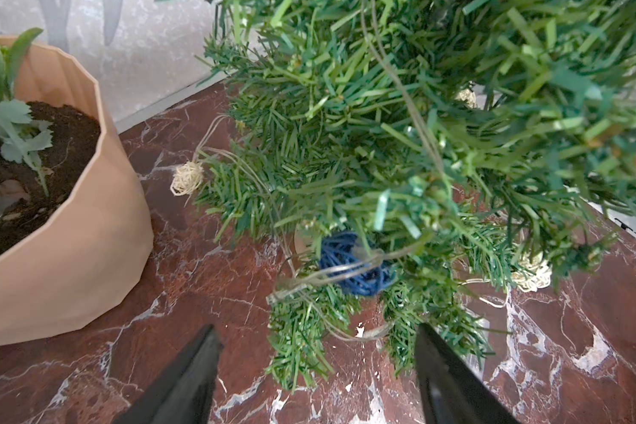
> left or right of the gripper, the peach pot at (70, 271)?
left
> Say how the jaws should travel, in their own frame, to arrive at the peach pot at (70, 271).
left 6.4 inches; down 2.0 inches; forward 3.2 inches
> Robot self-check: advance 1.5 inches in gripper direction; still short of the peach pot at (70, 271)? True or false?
true
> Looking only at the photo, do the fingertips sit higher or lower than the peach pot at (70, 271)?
lower
